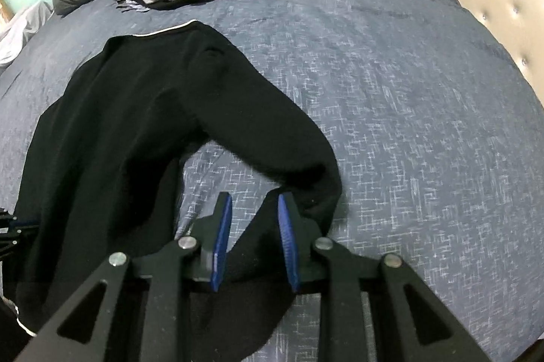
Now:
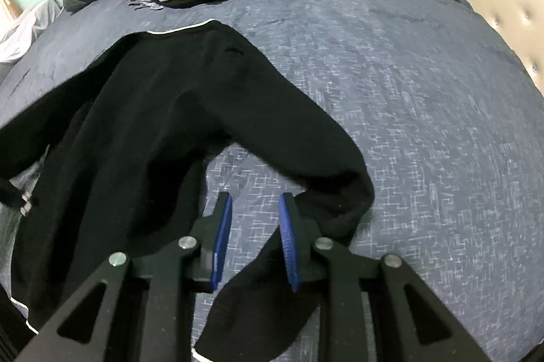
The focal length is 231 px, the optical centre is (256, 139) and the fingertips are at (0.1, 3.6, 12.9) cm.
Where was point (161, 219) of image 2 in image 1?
[141, 218]
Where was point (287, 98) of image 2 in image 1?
[264, 95]
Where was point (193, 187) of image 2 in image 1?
[171, 185]
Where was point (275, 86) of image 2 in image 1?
[252, 84]
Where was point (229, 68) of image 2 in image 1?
[208, 67]
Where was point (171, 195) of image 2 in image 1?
[150, 193]
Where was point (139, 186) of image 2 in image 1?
[121, 185]
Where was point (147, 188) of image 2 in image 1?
[126, 186]
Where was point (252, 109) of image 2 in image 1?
[227, 106]
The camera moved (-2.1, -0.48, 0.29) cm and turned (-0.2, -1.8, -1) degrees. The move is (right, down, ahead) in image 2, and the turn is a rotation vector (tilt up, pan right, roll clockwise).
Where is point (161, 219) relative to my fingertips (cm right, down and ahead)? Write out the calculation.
Match in image 1: (141, 218)
Lens distortion: too large to triangulate
Depth ≈ 23.5 cm
Right of the camera ≈ -10.8 cm
Down from the camera ≈ 9.1 cm
From the fingertips = (right, down, depth) - fingertips = (-10.8, 9.1, 23.5) - (0.1, 3.6, 12.9) = (-10.9, 5.5, 10.6) cm
Between the fingers? no
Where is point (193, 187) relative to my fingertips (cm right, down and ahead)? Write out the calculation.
Match in image 1: (171, 185)
Lens distortion: too large to triangulate
Depth ≈ 26.3 cm
Right of the camera ≈ -7.5 cm
Down from the camera ≈ 5.7 cm
From the fingertips = (right, down, depth) - fingertips = (-7.5, 5.7, 26.3) - (0.1, 3.6, 12.9) = (-7.6, 2.1, 13.4) cm
Between the fingers? no
